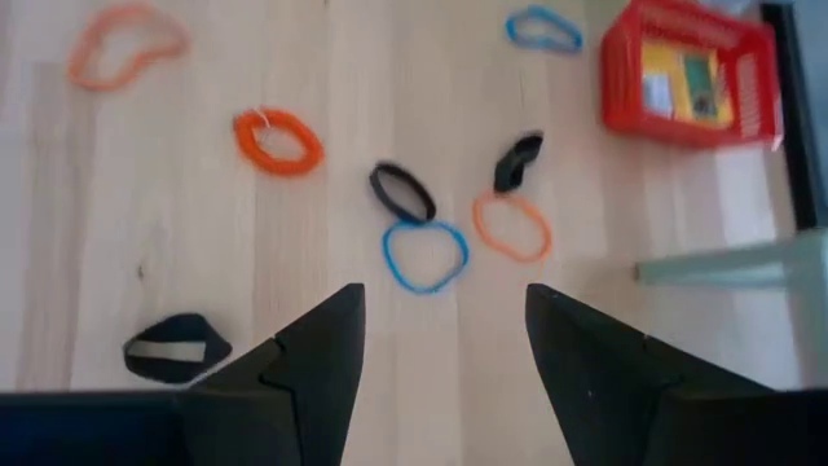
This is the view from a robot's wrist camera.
(1) Robot, how far forward along the gripper's axis is the orange coil seen at column 487, row 198 from your fingertips?
A: 133 millimeters B: 220 millimeters
Solution: B: 220 millimeters
(2) Is the robot's tool lined up with the orange coil seen at column 487, row 198, allowing 25 millimeters of error?
A: Yes B: No
Solution: B: No
